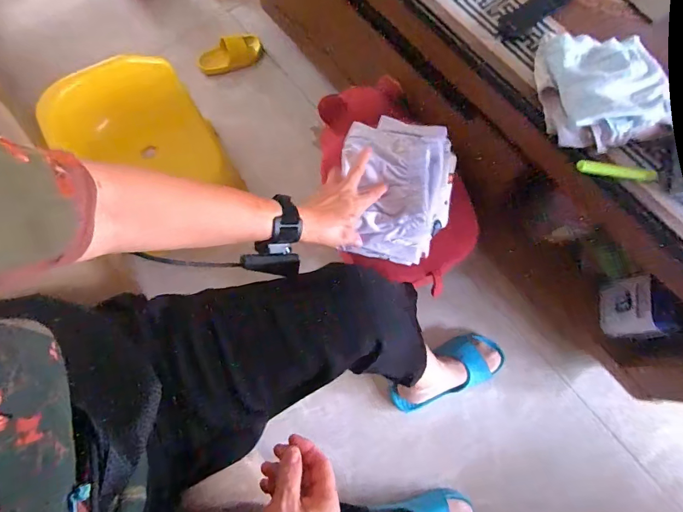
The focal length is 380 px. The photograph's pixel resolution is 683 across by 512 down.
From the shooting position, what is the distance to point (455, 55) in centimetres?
56.7

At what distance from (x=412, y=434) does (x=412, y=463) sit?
0.173ft

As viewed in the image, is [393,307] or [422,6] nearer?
[393,307]

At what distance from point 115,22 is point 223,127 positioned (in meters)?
0.503

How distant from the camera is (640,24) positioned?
1.834 ft

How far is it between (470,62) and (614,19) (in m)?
0.233

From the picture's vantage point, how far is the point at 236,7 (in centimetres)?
104.2

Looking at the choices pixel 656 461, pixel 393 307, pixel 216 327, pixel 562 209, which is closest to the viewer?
pixel 216 327

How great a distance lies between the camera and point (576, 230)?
27.27 inches

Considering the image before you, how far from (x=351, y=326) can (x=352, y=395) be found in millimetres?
408

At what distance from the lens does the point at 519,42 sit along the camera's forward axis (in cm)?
54.5

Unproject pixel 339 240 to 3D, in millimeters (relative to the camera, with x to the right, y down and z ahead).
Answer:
(-2, -20, 490)

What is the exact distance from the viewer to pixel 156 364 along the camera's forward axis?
370 millimetres

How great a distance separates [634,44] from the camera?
1.625 ft

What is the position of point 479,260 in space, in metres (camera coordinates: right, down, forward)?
(0.295, 0.009, 0.806)

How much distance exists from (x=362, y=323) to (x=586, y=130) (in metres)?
0.370

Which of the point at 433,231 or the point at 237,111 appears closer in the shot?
the point at 433,231

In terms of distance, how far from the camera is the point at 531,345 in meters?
0.827

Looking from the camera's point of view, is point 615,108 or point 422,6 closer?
point 615,108

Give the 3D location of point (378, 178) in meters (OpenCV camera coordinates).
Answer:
(0.056, -0.117, 0.572)

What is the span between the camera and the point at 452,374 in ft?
2.417

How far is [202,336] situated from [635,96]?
1.858ft

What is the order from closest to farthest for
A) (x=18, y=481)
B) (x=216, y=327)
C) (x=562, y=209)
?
(x=18, y=481) → (x=216, y=327) → (x=562, y=209)
